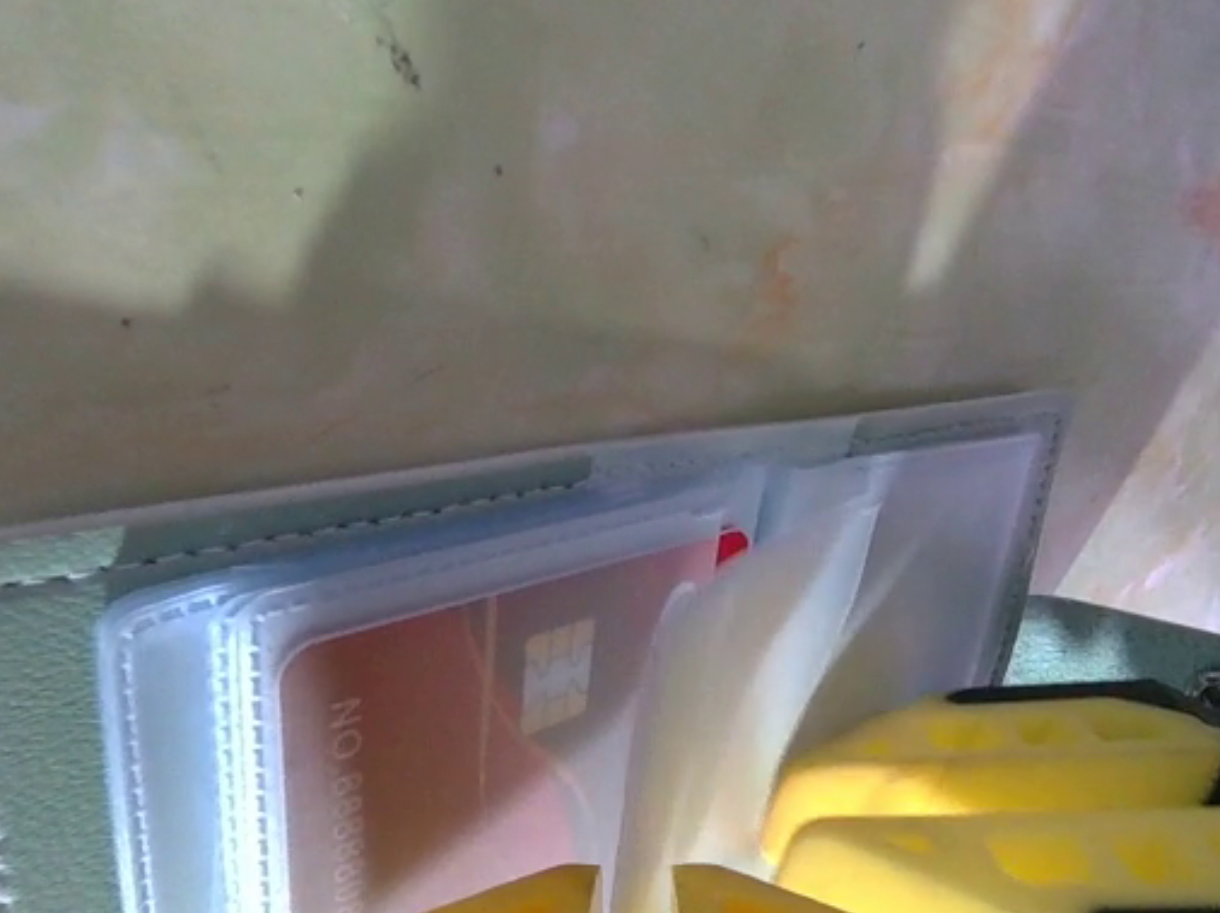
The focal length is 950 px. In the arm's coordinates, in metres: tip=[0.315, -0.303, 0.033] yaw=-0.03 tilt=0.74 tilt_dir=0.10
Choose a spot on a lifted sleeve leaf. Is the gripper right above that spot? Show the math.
Lifted sleeve leaf: pixel (688, 702)
Going straight down, the gripper lands at: (573, 803)
Error right in the picture ≈ 0.018 m
Error up in the picture ≈ 0.005 m
Picture right, in the arm's axes = (cos(yaw), sin(yaw)) = (cos(-0.03), sin(-0.03)) = (1.000, -0.030)
Picture up, in the arm's axes = (-sin(yaw), cos(yaw)) = (0.030, 1.000)
Move = error right × picture right + error up × picture up = 0.018 × (1.000, -0.030) + 0.005 × (0.030, 1.000) = (0.018, 0.004) m
New position = tip + move = (0.315, -0.303) + (0.018, 0.004) = (0.333, -0.299) m
Distance to move = √(0.018² + 0.004²) = 0.018 m
Lined up (within 0.02 m)? 0.018 < 0.02, so yes
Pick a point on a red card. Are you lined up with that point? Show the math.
Red card: pixel (456, 726)
Going straight down, the gripper lands at: (573, 803)
Error right in the picture ≈ -0.015 m
Error up in the picture ≈ 0.017 m
Picture right, in the arm's axes = (cos(yaw), sin(yaw)) = (cos(-0.03), sin(-0.03)) = (1.000, -0.030)
Picture up, in the arm's axes = (-sin(yaw), cos(yaw)) = (0.030, 1.000)
Move = error right × picture right + error up × picture up = -0.015 × (1.000, -0.030) + 0.017 × (0.030, 1.000) = (-0.014, 0.017) m
New position = tip + move = (0.315, -0.303) + (-0.014, 0.017) = (0.301, -0.286) m
Distance to move = √((-0.014)² + 0.017²) = 0.022 m
Lined up (within 0.02 m)? 0.022 ≥ 0.02, so no
